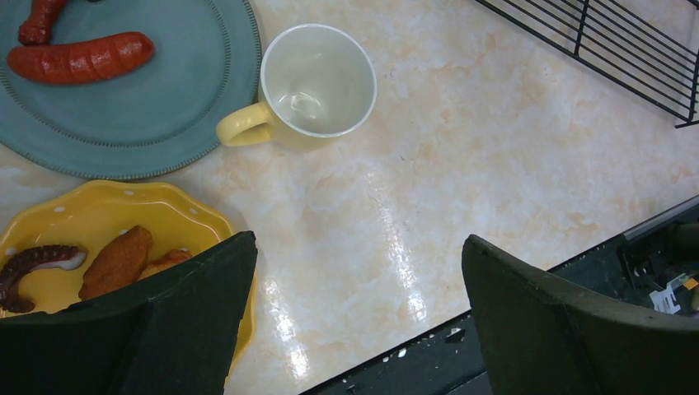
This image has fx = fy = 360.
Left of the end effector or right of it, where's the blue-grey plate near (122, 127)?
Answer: Left
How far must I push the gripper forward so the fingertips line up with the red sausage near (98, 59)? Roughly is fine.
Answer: 167 mm
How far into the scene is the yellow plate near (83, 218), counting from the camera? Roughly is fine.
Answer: 273 mm
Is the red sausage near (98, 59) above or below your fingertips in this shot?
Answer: Above
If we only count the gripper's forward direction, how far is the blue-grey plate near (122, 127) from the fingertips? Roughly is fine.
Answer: 145 mm
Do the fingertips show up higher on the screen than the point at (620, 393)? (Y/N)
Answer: Y
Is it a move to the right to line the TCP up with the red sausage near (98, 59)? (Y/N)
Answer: N
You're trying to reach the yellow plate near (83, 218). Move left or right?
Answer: Left
